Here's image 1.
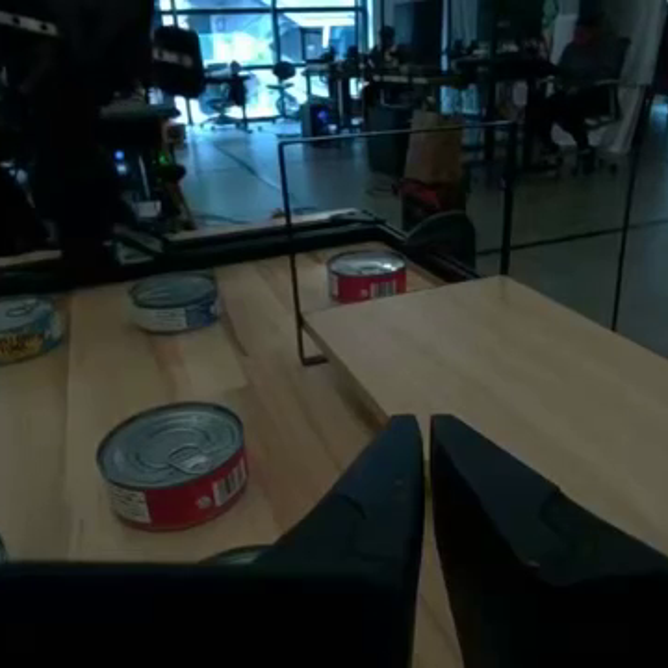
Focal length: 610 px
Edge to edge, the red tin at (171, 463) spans 76 millimetres.
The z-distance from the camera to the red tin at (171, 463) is 342 millimetres.
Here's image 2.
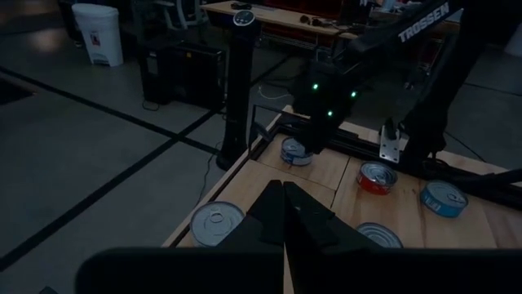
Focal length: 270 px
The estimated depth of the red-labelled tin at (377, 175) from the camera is 619 millimetres.
